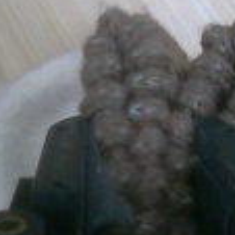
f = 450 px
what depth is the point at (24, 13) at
Its depth is about 20 cm.
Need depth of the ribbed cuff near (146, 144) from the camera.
The depth is 10 cm.
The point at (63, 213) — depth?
Maybe 8 cm.
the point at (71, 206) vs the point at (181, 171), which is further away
It's the point at (181, 171).
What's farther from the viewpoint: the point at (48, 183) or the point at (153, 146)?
That would be the point at (153, 146).
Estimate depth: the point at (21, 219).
Around 7 cm.
